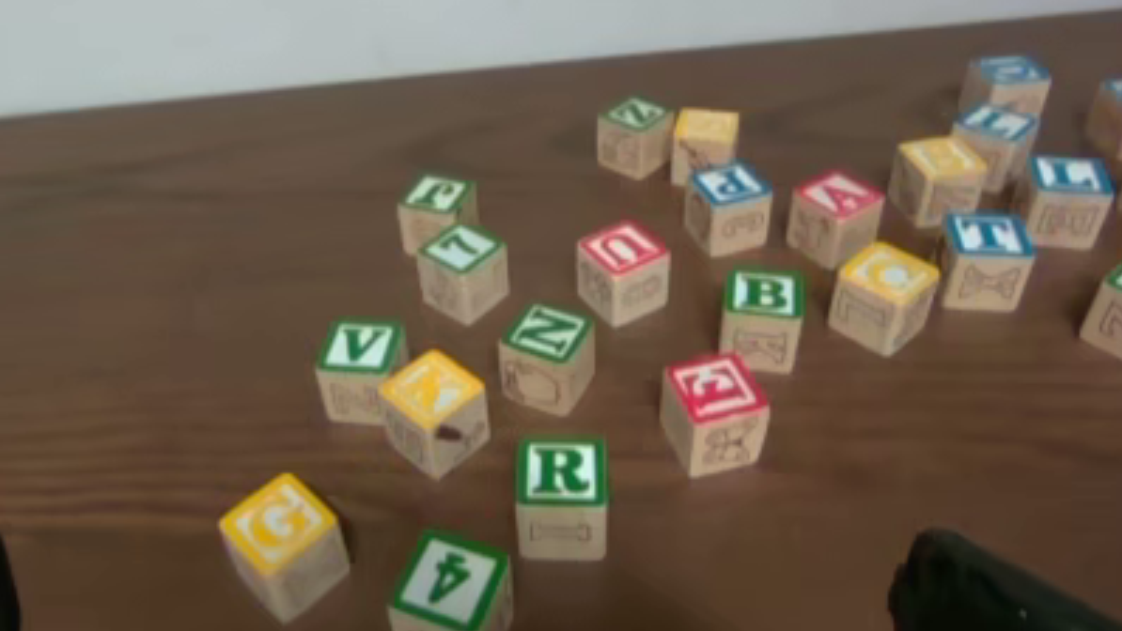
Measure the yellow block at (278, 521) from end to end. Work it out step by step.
Real size ≈ 2.9 cm
Edge pixels: (240, 551), (312, 496)
Size in pixels = √((312 - 240)² + (551 - 496)²) = 91 px
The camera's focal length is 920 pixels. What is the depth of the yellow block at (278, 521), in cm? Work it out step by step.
Distance = focal length × real size / size in pixels = 920 × 2.9 / 91 = 29.3 cm
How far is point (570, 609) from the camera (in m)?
0.302
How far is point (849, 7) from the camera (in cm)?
58.6
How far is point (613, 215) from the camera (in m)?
0.468
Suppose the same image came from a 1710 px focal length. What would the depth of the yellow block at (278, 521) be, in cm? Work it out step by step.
Distance = focal length × real size / size in pixels = 1710 × 2.9 / 91 = 54.5 cm
